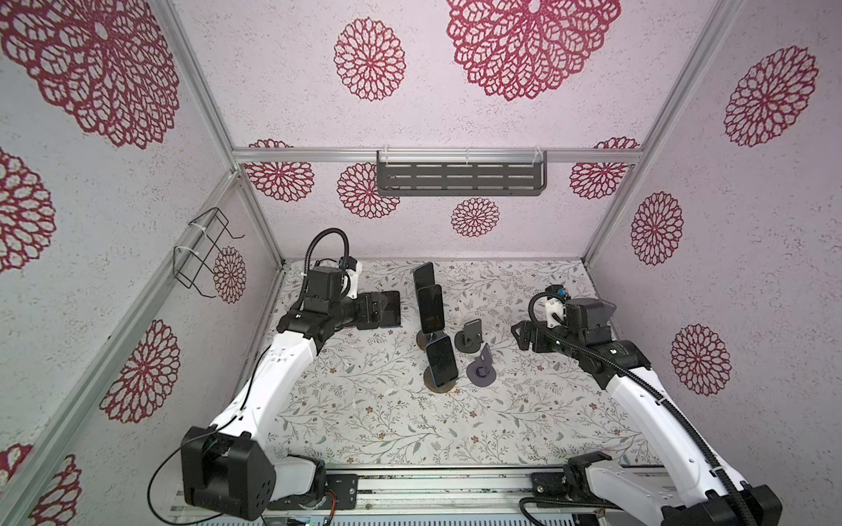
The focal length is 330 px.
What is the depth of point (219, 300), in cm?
92.7
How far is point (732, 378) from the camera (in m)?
0.718
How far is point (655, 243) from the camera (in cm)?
94.4
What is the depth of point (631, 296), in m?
1.072
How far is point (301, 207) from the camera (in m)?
1.100
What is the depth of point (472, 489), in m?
0.773
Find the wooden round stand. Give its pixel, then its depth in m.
(448, 385), 0.914 m
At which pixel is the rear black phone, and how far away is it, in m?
(424, 275), 1.005 m
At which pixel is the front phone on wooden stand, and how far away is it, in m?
(440, 356), 0.826 m
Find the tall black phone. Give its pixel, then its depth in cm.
(432, 310), 95.0 cm
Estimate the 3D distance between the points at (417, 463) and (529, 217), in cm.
86.6
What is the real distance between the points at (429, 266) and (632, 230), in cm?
66.5
